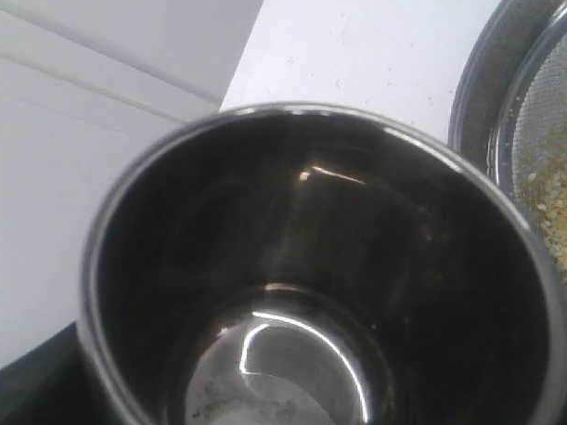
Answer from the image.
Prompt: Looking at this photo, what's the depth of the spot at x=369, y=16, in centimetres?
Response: 33.8cm or so.

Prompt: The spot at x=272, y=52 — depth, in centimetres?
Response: That's 41.6cm.

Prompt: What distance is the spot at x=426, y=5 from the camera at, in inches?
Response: About 12.0in.

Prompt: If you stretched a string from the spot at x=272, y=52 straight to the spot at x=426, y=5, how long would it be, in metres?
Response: Looks like 0.154m.

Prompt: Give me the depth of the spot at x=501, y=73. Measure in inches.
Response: Estimated at 8.7in.

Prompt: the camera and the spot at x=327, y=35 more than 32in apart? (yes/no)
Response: No.

